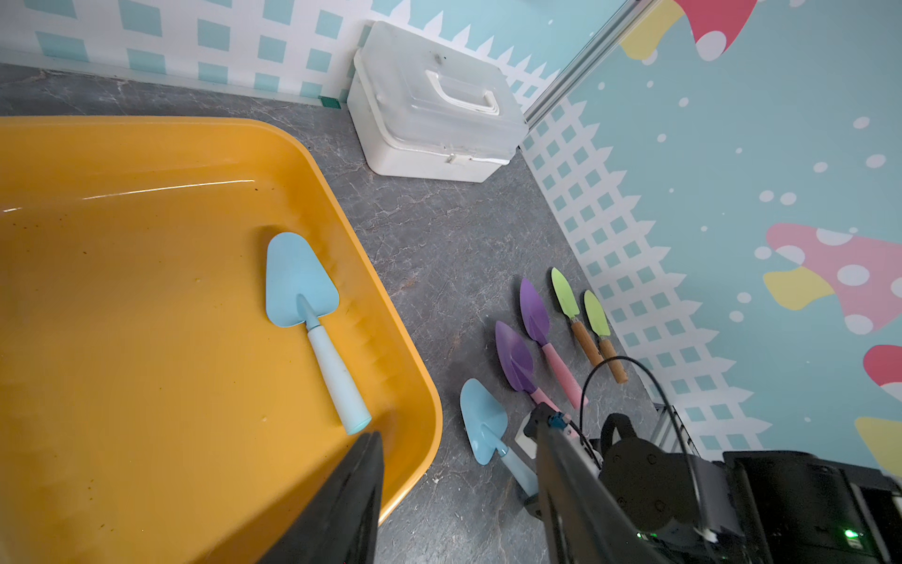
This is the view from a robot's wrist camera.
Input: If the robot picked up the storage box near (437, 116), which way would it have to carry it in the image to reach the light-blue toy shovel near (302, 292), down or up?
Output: Down
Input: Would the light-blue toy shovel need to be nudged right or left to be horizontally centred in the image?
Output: Right
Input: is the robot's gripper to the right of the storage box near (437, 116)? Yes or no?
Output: Yes
